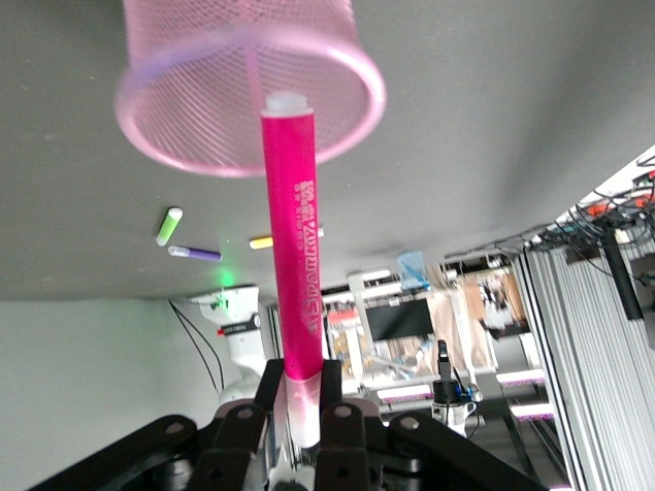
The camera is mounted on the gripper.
> Tell me which of pixel (55, 223) and the pink marker located at (294, 239) is more distant from the lens.
Pixel (55, 223).
> How far off is pixel (238, 231) from whoever took this picture? Round it. Spell it out.
Sixty-two centimetres.
> Looking at this photo, what's the depth of pixel (481, 233)? Round it. Spell it out.
One hundred seven centimetres.
> What is the distance between the camera and pixel (396, 132)? Round it. Spell it out.
Thirty-eight centimetres.
